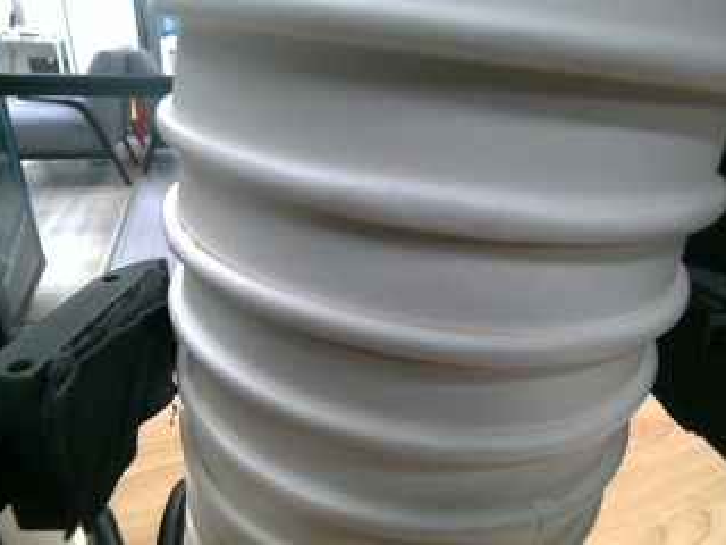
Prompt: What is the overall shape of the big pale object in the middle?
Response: Roughly cylindrical

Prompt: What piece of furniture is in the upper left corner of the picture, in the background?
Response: It is a grey armchair with dark legs.

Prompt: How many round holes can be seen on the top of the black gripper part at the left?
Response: Two

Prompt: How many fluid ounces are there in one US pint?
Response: 16 fluid ounces

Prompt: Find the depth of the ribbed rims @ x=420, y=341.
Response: 48 mm

